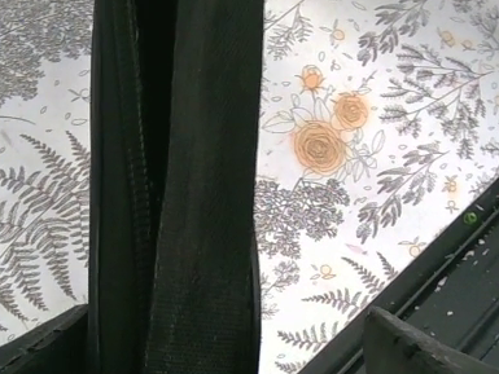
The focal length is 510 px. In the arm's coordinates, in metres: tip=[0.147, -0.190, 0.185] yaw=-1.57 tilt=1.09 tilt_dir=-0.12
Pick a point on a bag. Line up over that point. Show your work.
Bag: pixel (184, 130)
Going straight down, the gripper lands at: (227, 317)
Offset right in the image ≈ -0.020 m
Offset up in the image ≈ 0.036 m
Image right, in the arm's axes = (cos(yaw), sin(yaw)) = (cos(-1.57), sin(-1.57)) = (0.001, -1.000)
Image up, in the arm's axes = (-sin(yaw), cos(yaw)) = (1.000, 0.001)
Move = offset right * image right + offset up * image up = -0.020 * (0.001, -1.000) + 0.036 * (1.000, 0.001) = (0.036, 0.020) m
Goal = tip + move = (0.147, -0.190) + (0.036, 0.020) = (0.183, -0.170) m
Length of the move = sqrt(0.036^2 + 0.020^2) = 0.041 m
Lined up already (within 0.02 m)? 0.041 >= 0.02, so no
